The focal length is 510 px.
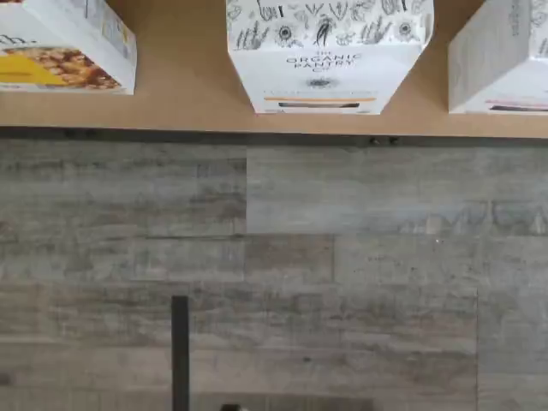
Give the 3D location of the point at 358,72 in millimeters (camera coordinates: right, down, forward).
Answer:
(53, -99, 358)

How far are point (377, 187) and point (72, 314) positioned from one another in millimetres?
364

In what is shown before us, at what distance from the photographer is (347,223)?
56.2 centimetres

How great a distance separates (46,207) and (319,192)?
305 millimetres

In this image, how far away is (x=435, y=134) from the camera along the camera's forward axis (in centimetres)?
49.1

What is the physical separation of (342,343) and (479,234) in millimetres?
188

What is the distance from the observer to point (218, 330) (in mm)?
566

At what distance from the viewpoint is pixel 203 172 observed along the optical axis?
0.573 meters

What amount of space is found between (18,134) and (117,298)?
21.3 cm

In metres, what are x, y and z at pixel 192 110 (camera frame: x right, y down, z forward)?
(-0.086, -0.101, 0.499)

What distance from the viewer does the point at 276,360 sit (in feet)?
1.843

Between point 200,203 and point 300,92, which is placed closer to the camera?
point 300,92

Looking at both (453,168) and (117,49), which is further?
(453,168)

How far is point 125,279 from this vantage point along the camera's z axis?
0.572 metres

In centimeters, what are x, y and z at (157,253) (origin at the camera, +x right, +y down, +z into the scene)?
(-13.6, 4.3, 57.1)

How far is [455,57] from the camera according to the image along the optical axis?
0.465 metres

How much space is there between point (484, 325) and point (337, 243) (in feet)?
0.577

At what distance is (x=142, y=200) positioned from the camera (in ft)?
1.885

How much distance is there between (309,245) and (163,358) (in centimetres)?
20.2

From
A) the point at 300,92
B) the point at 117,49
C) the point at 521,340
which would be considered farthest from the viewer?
the point at 521,340

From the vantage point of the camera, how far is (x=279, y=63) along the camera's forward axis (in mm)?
337

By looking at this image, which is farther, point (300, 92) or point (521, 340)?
point (521, 340)

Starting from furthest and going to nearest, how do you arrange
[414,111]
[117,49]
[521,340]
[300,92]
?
[521,340] > [414,111] > [117,49] > [300,92]
